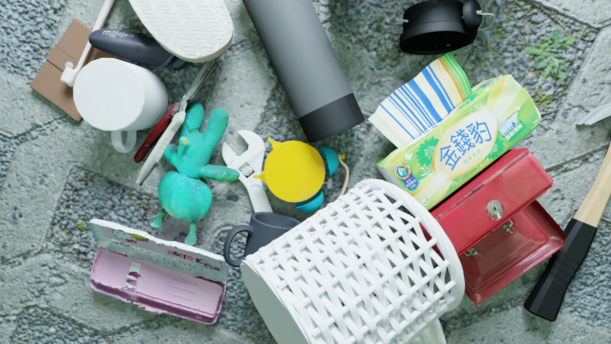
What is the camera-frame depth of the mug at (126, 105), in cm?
59.5
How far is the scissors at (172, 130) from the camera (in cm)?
60.0
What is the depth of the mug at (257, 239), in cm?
59.6
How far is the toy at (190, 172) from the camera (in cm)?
61.0
